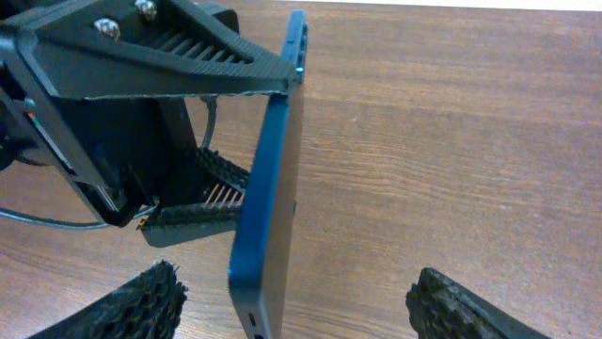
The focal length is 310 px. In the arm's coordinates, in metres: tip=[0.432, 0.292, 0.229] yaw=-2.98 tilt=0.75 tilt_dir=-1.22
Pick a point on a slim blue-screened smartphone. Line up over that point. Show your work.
Slim blue-screened smartphone: pixel (275, 188)
Where the gripper would land: (297, 280)
Error right in the picture ≈ -0.003 m
Error up in the picture ≈ 0.025 m
Picture right, in the arm's axes = (cos(yaw), sin(yaw)) = (cos(-2.98), sin(-2.98)) = (-0.987, -0.161)
Picture up, in the arm's axes = (-sin(yaw), cos(yaw)) = (0.161, -0.987)
Move = error right × picture right + error up × picture up = -0.003 × (-0.987, -0.161) + 0.025 × (0.161, -0.987) = (0.007, -0.024) m
Target = tip + move = (0.432, 0.292) + (0.007, -0.024) = (0.439, 0.268) m
Length of the move = √(0.007² + (-0.024)²) = 0.025 m
Already lined up (within 0.02 m)? 0.025 ≥ 0.02, so no
